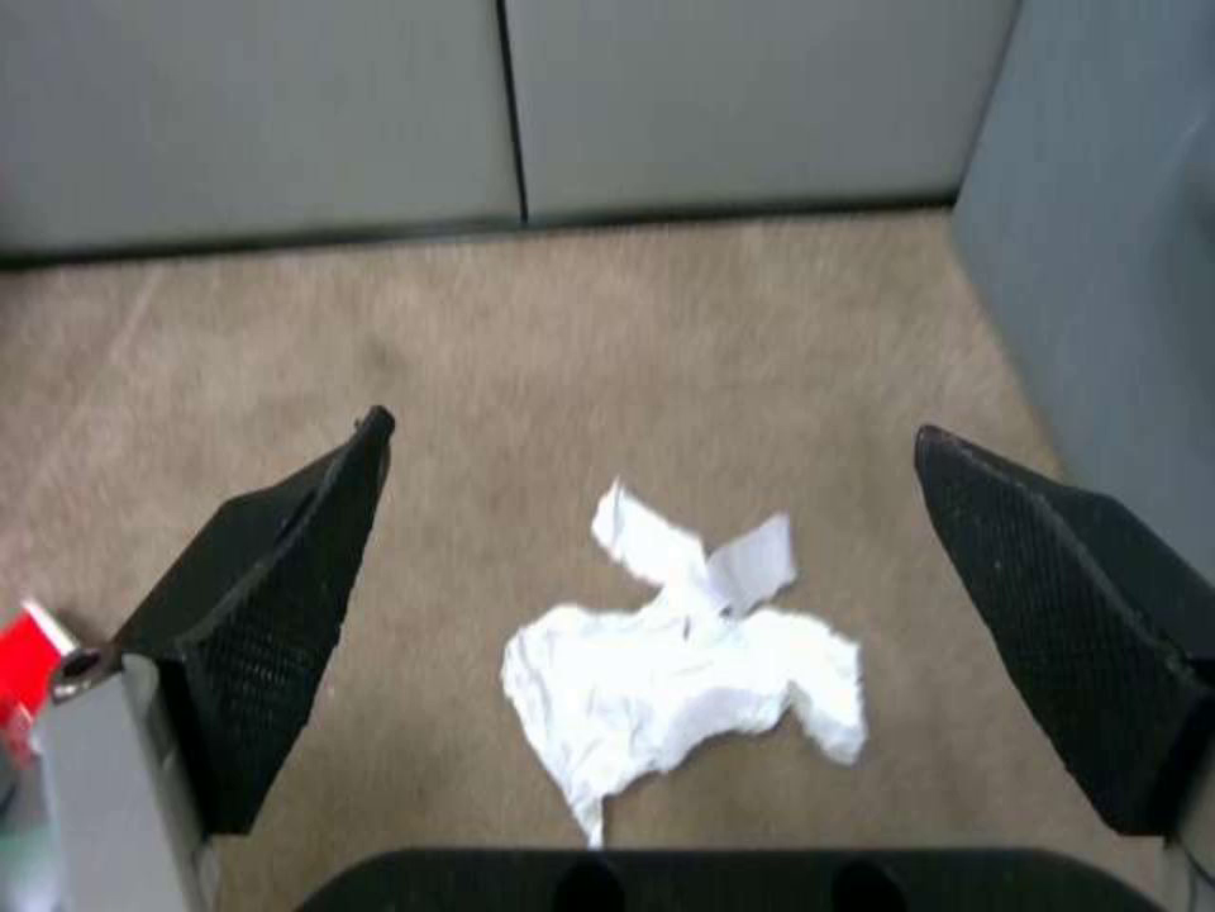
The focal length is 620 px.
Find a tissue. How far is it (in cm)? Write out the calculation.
Location: (672, 671)
Edge pixels: (506, 697), (776, 608)
Apparent size = sqrt((776 - 506)**2 + (697 - 608)**2) = 284 px
True size ~ 16.3 cm
Depth = focal length * true size / apparent size = 620 * 16.3 / 284 = 35.6 cm
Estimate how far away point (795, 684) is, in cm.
33.5
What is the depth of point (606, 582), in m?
0.396
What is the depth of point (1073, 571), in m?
0.083
